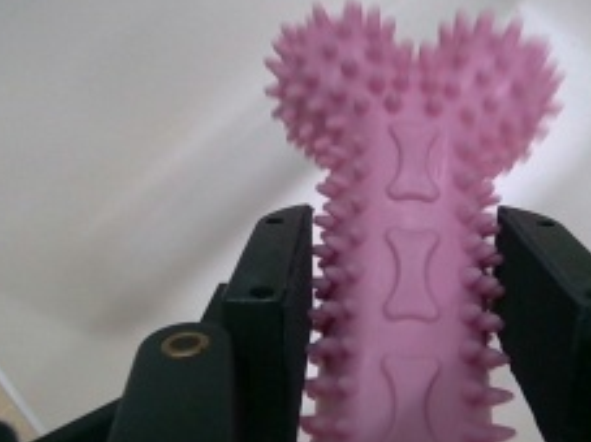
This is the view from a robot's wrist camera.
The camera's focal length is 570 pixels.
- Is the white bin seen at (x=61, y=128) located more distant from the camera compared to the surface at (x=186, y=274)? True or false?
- false
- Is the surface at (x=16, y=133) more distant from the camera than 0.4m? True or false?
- false
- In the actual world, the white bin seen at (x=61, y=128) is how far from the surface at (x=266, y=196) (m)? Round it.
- 0.08m
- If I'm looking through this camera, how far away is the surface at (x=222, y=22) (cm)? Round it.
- 20cm
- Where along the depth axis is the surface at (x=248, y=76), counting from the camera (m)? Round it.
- 0.24m
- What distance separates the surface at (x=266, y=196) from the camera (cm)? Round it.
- 24cm
